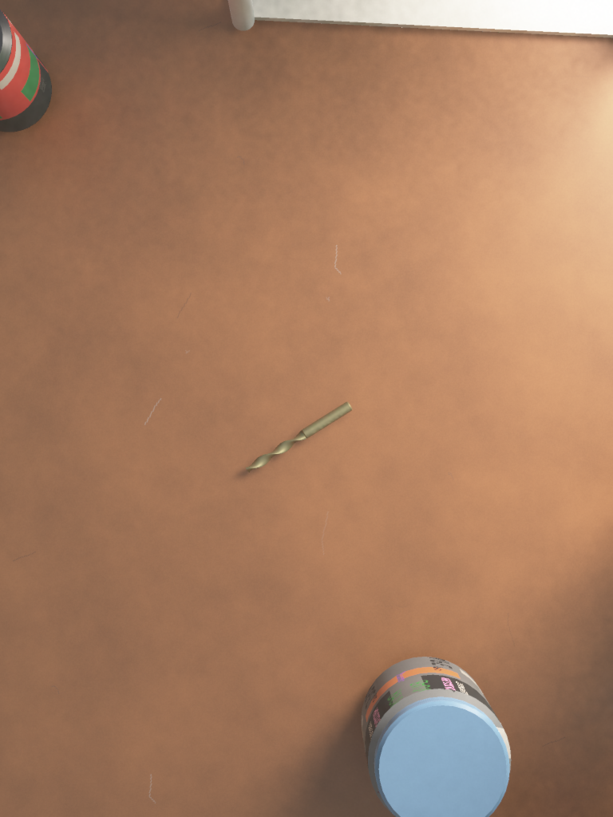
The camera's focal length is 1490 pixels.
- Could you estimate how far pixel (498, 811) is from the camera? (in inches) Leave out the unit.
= 36.8
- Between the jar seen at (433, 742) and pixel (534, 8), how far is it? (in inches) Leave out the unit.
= 17.8
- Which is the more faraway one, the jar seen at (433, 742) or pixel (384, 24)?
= pixel (384, 24)
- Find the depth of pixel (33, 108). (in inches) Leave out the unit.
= 35.4
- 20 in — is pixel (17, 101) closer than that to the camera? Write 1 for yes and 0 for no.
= 0
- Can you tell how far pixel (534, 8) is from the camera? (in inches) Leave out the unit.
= 36.4
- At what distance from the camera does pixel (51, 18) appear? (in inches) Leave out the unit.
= 36.7
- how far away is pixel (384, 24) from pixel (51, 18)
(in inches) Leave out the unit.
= 8.2
